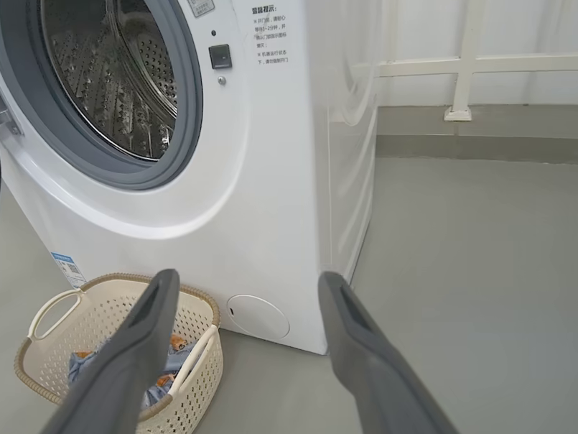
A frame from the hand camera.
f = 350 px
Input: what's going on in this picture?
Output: a gripper is reaching toward a front-loading washing machine with its door open and a basket of fabric items on the grey floor beside it.
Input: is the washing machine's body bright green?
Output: no, the washing machine's body is white.
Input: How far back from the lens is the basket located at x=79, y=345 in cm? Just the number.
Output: 55.4
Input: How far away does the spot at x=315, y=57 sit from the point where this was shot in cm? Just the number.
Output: 32.7
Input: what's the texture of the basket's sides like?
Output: dotted with lots of small holes
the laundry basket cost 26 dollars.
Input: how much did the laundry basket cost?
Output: 26 dollars
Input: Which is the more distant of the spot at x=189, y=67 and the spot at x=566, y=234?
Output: spot at x=566, y=234
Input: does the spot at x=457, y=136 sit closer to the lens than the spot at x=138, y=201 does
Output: No
